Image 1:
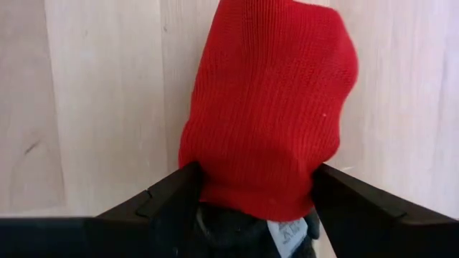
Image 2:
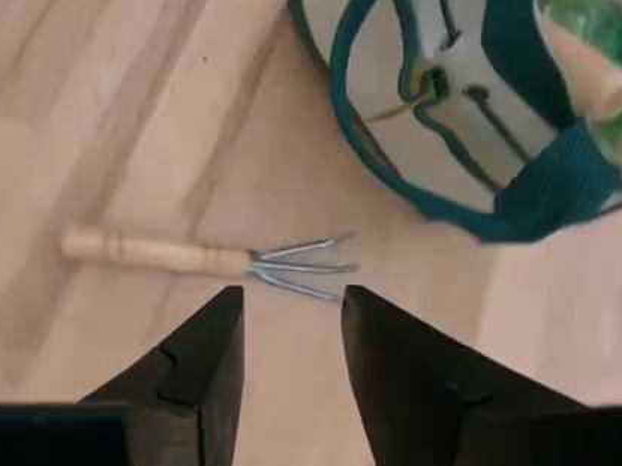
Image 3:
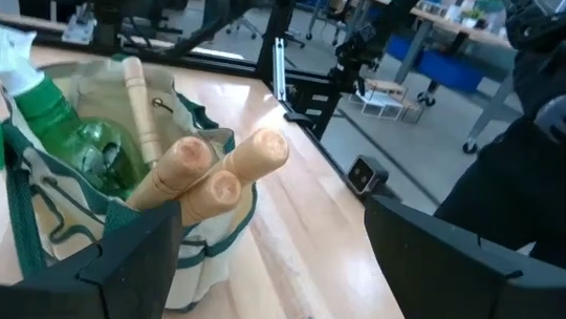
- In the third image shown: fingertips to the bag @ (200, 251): 4.2 inches
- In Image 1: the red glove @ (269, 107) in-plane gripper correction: 0.1 inches right, then 1.3 inches up
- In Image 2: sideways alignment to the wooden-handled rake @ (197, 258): 1.4 inches left
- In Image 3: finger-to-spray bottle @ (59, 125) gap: 6.8 inches
